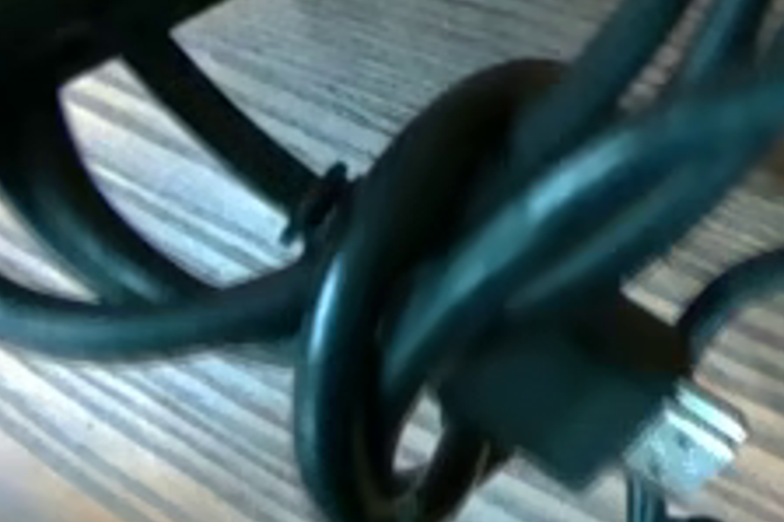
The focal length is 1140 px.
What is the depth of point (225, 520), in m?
0.25
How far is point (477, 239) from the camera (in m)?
0.10
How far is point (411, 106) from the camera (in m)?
0.20
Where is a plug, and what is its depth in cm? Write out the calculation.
Location: (579, 394)
Endpoints: (553, 478), (648, 314)
Apparent size = √((648 − 553)² + (478 − 314)²) = 190 px
Real size ≈ 2.0 cm
Depth = focal length × real size ÷ apparent size = 1140 × 2.0 ÷ 190 = 12.0 cm
